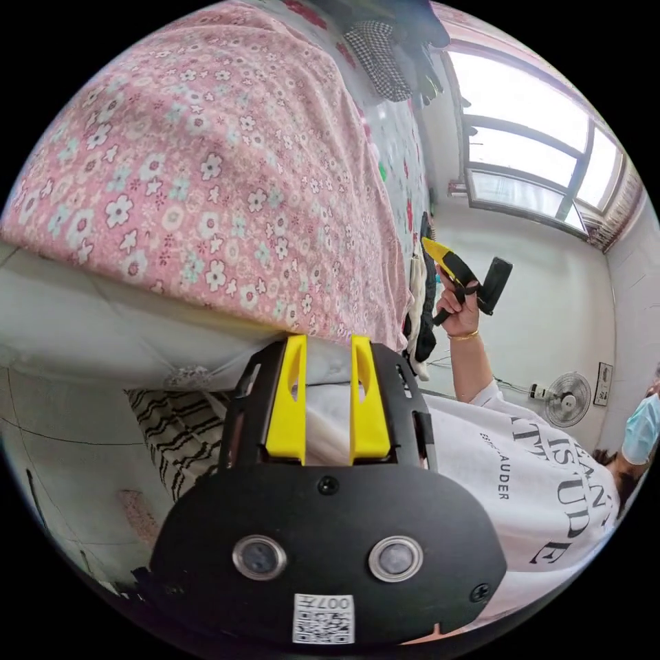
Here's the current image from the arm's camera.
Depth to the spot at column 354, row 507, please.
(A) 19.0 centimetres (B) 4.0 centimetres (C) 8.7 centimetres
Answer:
(B) 4.0 centimetres
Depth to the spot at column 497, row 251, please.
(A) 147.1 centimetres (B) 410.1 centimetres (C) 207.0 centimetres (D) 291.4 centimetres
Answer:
(A) 147.1 centimetres
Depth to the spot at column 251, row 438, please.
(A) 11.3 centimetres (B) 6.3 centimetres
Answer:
(B) 6.3 centimetres
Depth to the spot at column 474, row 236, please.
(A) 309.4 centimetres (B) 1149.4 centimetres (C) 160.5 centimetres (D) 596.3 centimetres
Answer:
(C) 160.5 centimetres
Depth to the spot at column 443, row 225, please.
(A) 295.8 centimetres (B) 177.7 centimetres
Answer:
(B) 177.7 centimetres
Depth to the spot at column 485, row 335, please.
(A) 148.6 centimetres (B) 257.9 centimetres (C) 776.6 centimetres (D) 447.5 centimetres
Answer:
(A) 148.6 centimetres
